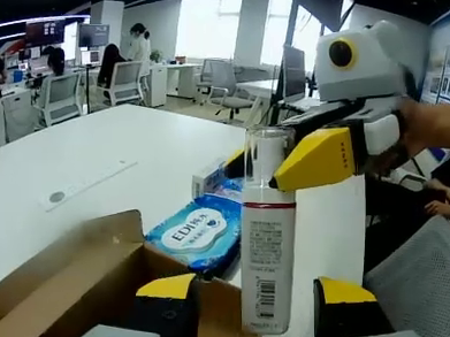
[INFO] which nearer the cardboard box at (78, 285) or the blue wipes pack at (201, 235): cardboard box
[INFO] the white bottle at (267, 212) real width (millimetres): 26
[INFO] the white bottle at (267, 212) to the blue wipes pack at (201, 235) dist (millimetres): 239
